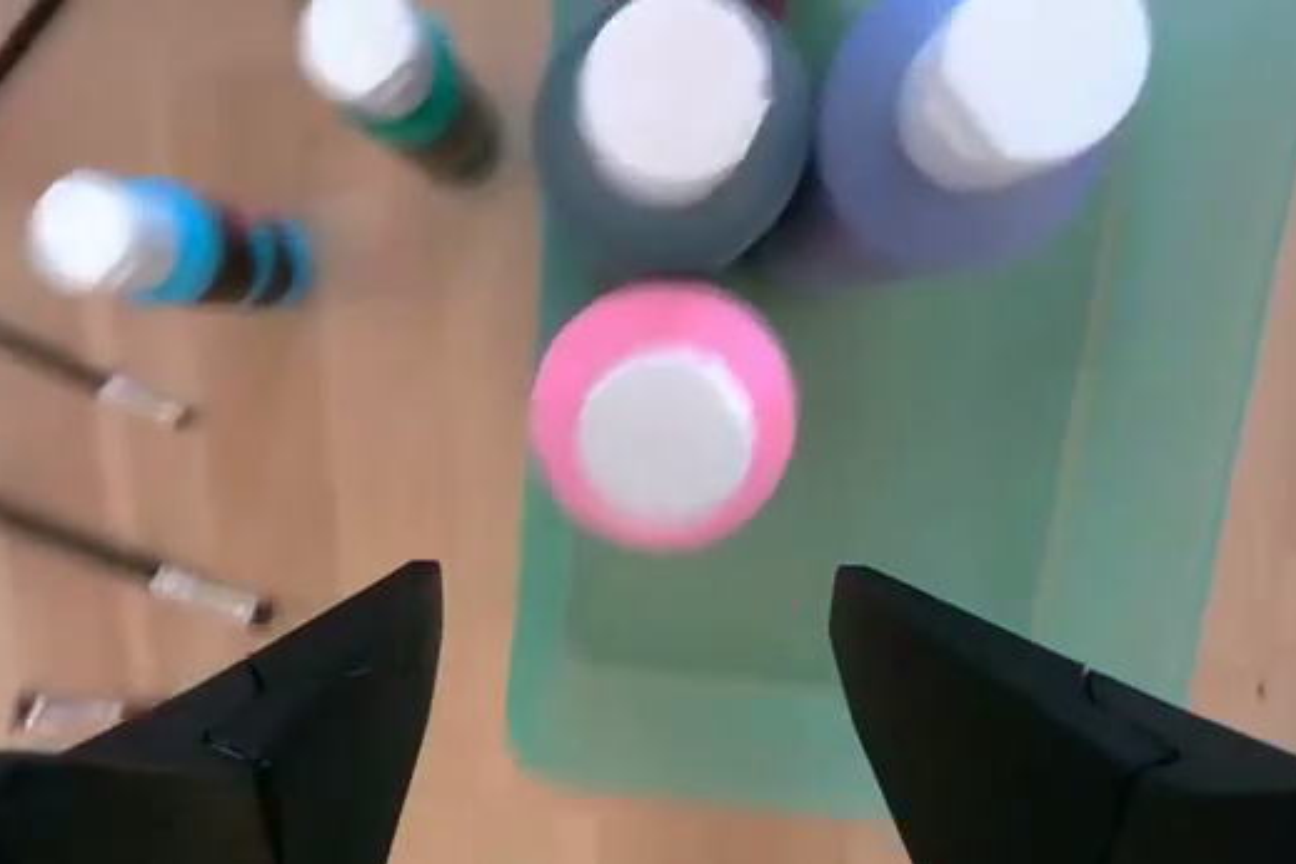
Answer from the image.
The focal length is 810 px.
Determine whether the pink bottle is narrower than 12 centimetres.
yes
